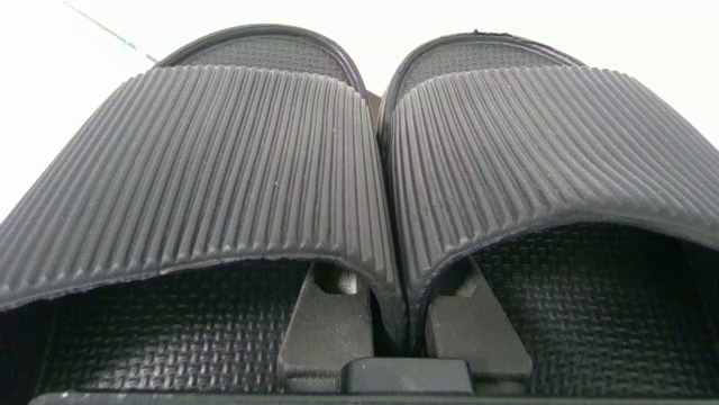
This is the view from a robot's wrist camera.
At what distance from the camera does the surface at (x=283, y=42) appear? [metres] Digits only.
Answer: 0.153
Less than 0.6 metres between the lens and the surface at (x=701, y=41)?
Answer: Yes
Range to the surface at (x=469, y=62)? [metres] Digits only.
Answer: 0.158
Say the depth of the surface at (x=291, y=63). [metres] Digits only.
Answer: 0.148
